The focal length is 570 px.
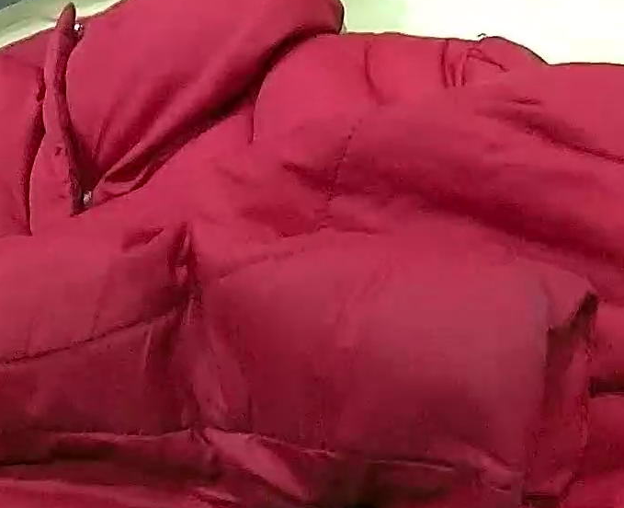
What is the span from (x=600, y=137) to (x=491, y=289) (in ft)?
0.188

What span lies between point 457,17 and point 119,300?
219 mm

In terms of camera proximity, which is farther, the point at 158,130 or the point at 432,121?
the point at 158,130

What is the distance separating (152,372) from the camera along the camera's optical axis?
12.2cm

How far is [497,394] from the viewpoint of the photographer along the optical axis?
95mm

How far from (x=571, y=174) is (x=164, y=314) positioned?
100 mm

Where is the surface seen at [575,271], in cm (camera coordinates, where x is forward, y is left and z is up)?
(12.0, -6.0, -0.2)

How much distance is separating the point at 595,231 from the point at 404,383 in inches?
2.31

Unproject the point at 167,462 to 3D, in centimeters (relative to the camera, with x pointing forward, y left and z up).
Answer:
(12.0, 3.3, -4.7)

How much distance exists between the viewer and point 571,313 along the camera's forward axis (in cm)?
10.4

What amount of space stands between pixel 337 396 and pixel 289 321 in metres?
0.018

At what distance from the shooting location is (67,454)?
0.402ft

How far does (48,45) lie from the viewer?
0.825ft

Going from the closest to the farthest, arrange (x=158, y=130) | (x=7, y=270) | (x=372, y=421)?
1. (x=372, y=421)
2. (x=7, y=270)
3. (x=158, y=130)

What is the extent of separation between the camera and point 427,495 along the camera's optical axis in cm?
9.9

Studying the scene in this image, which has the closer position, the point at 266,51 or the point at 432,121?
the point at 432,121

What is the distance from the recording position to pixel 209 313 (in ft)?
0.414

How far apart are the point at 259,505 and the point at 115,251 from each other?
6.8 centimetres

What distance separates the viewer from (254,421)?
11.7 centimetres

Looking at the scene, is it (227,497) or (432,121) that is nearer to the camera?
(227,497)

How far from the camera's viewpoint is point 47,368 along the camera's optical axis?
0.118 metres

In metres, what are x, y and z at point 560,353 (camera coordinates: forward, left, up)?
(0.103, -0.049, -0.017)

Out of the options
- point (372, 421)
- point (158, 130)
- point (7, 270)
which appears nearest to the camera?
point (372, 421)
